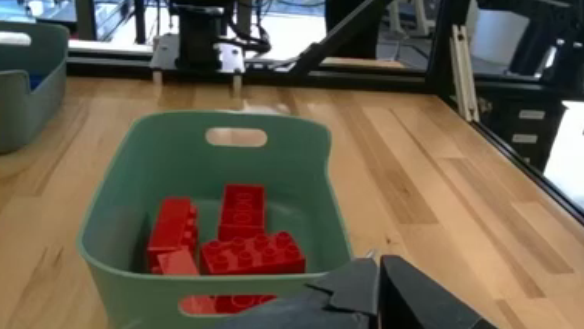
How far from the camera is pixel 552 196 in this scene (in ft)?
1.617

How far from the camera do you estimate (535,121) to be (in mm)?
815

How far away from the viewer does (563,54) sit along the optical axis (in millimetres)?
800

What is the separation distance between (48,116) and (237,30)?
0.325 meters

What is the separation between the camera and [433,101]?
751 millimetres

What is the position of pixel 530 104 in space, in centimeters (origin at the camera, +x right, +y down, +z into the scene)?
(39.6, -10.0, 80.4)

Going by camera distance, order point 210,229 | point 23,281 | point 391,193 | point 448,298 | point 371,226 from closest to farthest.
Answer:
point 448,298 → point 23,281 → point 210,229 → point 371,226 → point 391,193

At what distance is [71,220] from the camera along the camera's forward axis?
39.4 centimetres

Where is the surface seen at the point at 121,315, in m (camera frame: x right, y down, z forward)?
(-0.080, 0.072, 0.239)

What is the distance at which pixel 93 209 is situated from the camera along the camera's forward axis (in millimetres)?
258

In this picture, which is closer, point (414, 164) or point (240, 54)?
point (414, 164)

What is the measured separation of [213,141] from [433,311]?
1.166 feet

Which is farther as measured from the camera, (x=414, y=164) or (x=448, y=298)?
(x=414, y=164)

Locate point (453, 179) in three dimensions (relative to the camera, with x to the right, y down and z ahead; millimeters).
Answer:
(170, 16, 513)

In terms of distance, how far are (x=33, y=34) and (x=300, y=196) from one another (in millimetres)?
402

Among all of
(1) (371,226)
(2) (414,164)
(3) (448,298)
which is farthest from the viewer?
(2) (414,164)

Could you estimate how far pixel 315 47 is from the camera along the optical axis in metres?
0.742

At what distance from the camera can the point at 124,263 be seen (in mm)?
303

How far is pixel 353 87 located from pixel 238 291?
0.580m

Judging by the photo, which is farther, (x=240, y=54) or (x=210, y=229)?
(x=240, y=54)

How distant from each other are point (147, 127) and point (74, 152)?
160mm

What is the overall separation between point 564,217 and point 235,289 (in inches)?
14.56

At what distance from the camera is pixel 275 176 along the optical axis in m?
0.419
